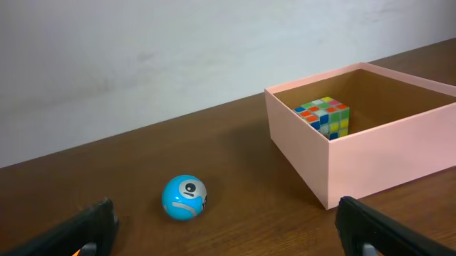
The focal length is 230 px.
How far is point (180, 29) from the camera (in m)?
0.528
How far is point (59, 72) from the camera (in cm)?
51.0
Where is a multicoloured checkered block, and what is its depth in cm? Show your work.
Position in the image: (325, 113)
Edges: (311, 101), (347, 130)
Size in pixels = sqrt((347 - 311)^2 + (130 - 101)^2) = 46 px
Physical size ≈ 7.7 cm
Distance from the camera = focal length * physical size / size in pixels = 230 * 7.7 / 46 = 38.5 cm
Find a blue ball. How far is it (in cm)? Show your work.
Position in the image: (184, 198)
Edges: (184, 175), (184, 220)
Size in pixels = 220 - 175 = 45 px
Physical size ≈ 5.6 cm
Distance from the camera = focal length * physical size / size in pixels = 230 * 5.6 / 45 = 28.6 cm
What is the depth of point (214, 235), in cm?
28.5
